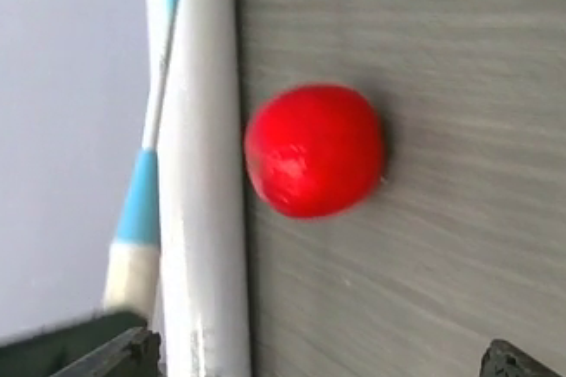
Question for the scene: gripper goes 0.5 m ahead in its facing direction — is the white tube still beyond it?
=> Nope.
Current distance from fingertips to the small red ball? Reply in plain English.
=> The small red ball sits 0.218 m from the gripper's fingertips.
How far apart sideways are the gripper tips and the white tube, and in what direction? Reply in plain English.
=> The lateral shift required before the jaws line up with the white tube is 0.094 m to the left.
